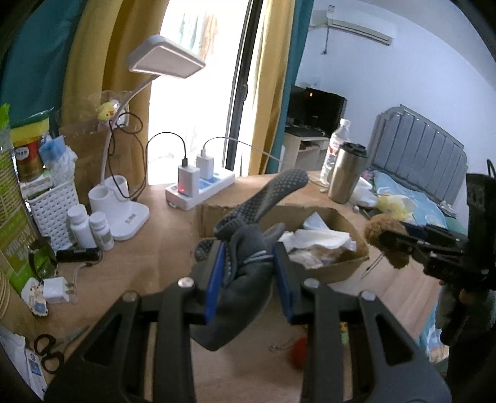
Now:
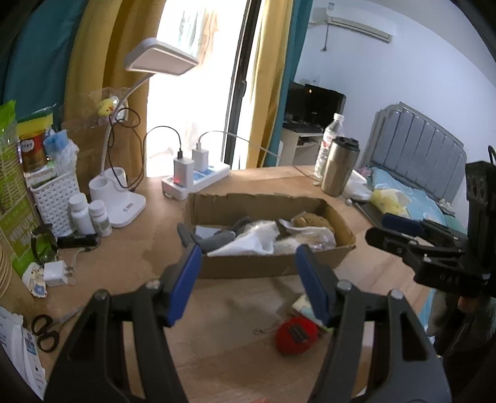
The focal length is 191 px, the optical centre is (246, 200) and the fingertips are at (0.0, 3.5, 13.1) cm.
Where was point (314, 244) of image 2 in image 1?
[328, 256]
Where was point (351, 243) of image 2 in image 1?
[365, 254]
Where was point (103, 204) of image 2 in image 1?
[104, 216]
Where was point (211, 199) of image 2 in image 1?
[220, 211]
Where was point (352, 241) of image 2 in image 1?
[365, 252]
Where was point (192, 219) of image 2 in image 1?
[200, 232]
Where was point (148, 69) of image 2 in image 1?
[153, 70]
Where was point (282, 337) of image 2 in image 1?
[298, 352]
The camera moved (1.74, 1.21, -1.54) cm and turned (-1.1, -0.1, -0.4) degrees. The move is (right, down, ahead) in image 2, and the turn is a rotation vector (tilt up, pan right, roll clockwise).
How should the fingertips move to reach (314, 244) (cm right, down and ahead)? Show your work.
Same point in image 1: (328, 256)
Lens distortion: too large to triangulate
Depth: about 27.8 cm
Right of the camera: about 10.6 cm
Down from the camera: about 6.8 cm
From the fingertips = (right, down, depth) - fingertips = (10.6, 6.8, 27.8) - (0.0, 3.5, 13.1) = (10.6, 3.3, 14.7) cm
Between the fingers? no
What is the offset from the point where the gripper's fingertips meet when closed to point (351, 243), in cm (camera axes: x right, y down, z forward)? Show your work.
Same point in image 1: (365, 254)
Lens distortion: too large to triangulate
Depth: about 26.9 cm
Right of the camera: about 17.0 cm
Down from the camera: about 6.9 cm
From the fingertips = (right, down, depth) - fingertips = (17.0, 6.9, 26.9) - (0.0, 3.5, 13.1) = (17.0, 3.4, 13.8) cm
Between the fingers? no
